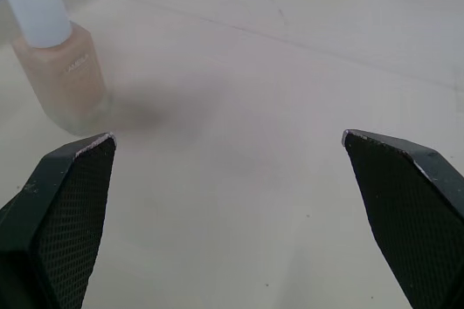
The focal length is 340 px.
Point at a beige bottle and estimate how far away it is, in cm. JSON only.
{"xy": [55, 51], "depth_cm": 17.7}
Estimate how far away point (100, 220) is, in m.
0.086
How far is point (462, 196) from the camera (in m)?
0.062
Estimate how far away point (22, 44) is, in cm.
17.8
